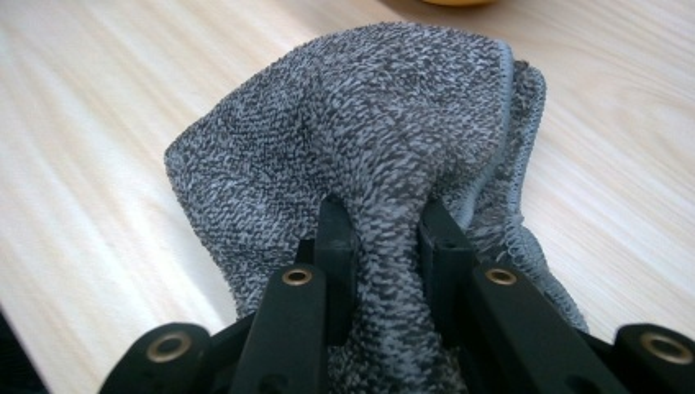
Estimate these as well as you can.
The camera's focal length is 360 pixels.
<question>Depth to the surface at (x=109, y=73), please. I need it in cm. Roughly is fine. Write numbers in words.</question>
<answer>Eighteen centimetres</answer>
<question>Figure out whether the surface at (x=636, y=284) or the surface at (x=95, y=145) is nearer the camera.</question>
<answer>The surface at (x=636, y=284)</answer>
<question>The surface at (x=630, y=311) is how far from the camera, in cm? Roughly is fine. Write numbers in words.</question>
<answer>Thirteen centimetres</answer>
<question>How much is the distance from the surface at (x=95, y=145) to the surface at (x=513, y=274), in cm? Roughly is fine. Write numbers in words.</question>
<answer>Eighteen centimetres</answer>
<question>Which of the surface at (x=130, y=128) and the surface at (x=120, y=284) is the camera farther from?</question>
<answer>The surface at (x=130, y=128)</answer>
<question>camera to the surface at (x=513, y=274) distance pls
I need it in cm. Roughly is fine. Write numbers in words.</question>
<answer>Seven centimetres</answer>
